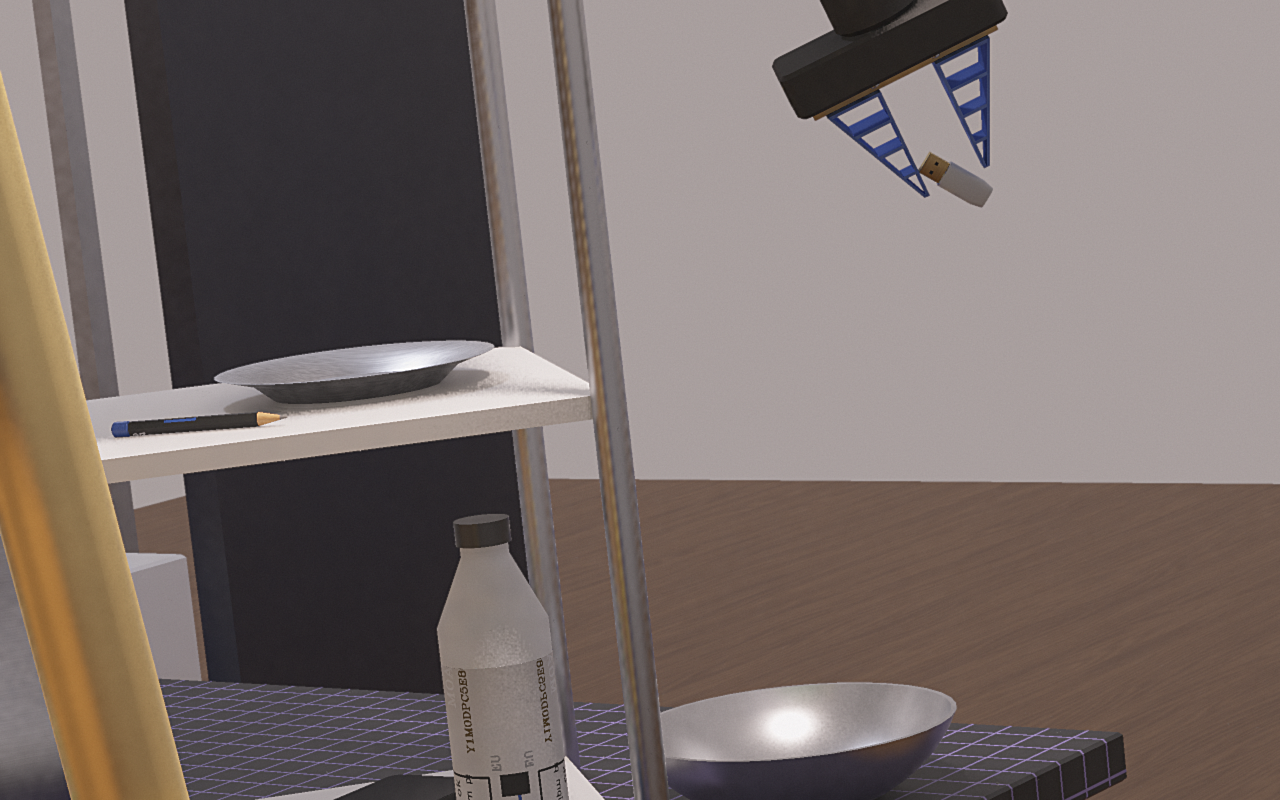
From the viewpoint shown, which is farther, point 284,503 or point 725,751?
point 284,503

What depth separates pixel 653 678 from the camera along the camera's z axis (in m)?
1.87

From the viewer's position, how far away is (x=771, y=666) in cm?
549.3

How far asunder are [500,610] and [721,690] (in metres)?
3.49

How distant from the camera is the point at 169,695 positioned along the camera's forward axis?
8.341 ft

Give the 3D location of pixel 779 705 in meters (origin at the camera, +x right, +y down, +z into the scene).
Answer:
(0.083, 0.182, 2.119)

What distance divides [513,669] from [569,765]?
0.26 m

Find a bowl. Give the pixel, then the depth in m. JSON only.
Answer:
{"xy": [803, 733], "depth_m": 2.108}

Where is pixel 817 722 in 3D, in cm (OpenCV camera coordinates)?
(10.5, 19.1, 211.1)

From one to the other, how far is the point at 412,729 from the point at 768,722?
1.055ft

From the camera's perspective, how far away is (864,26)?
1.80m

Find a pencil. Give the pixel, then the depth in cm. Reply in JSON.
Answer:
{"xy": [192, 424], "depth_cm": 187.7}

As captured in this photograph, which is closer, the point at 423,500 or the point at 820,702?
the point at 820,702

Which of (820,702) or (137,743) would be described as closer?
(137,743)

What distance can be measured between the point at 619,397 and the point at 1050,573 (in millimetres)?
4229

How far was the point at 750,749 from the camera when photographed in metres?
2.10

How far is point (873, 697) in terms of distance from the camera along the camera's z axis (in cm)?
210.3

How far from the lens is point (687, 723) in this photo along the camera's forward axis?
2096mm

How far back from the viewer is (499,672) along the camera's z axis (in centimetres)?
188.5
